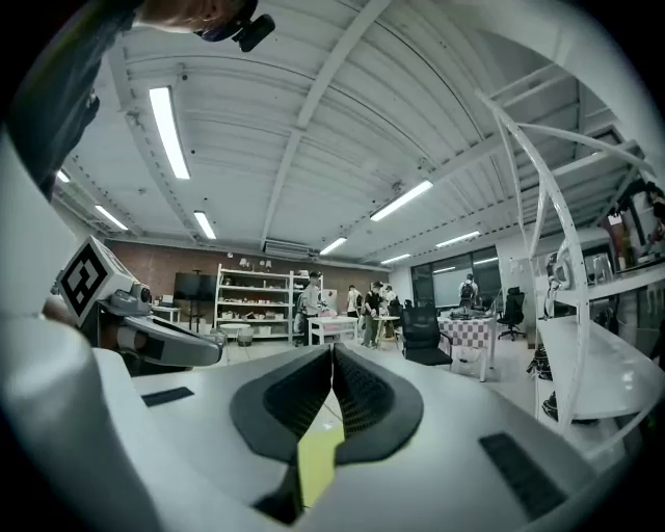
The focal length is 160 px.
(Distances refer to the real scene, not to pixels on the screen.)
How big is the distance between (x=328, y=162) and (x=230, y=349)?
391.0 centimetres

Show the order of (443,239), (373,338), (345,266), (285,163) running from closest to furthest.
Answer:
(285,163), (373,338), (443,239), (345,266)

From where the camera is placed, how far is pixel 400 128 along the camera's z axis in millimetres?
1344

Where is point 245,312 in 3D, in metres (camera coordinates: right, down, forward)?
(-2.396, 1.197, 3.842)

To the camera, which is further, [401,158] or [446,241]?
[446,241]

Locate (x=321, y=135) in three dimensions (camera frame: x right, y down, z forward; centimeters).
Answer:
(-14.8, -153.4, 149.9)

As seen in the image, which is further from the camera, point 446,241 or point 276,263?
point 276,263

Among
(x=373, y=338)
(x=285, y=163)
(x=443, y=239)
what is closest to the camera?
(x=285, y=163)

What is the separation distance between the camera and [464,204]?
254.3 cm

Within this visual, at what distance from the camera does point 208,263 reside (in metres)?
3.708

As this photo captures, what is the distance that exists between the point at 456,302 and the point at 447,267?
1236mm

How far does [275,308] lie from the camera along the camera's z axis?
4291mm

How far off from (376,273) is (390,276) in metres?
0.576

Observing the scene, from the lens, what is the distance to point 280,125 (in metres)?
1.158

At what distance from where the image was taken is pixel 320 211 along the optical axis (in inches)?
122.60

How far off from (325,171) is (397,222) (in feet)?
7.269

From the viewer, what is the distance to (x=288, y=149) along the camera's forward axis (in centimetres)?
144.2

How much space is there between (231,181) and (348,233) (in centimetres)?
271.3

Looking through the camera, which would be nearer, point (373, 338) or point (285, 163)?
point (285, 163)

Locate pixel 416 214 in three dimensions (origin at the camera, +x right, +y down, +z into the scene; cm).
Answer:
(179.3, -117.4, 312.5)

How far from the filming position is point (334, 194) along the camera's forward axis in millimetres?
2608

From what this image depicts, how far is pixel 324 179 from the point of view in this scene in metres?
2.227

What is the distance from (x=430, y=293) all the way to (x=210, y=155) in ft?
20.978
